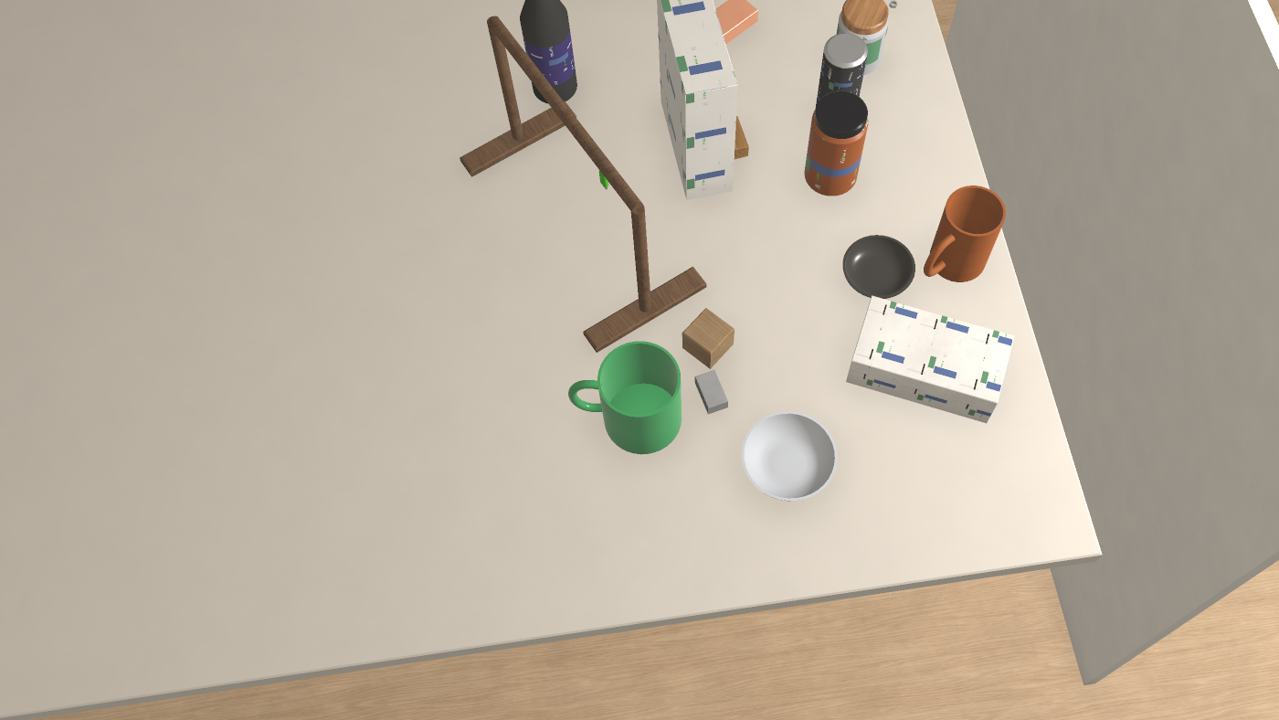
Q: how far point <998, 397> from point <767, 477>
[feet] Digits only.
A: 0.9
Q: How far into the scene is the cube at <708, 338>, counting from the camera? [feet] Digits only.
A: 4.8
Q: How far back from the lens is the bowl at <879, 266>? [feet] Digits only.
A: 5.1
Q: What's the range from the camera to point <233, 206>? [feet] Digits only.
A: 5.3
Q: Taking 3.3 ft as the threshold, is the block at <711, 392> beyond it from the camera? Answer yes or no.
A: yes
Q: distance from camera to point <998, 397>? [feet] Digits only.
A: 4.6
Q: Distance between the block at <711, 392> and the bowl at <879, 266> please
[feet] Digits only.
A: 0.9
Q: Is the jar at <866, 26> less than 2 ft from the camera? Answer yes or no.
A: no
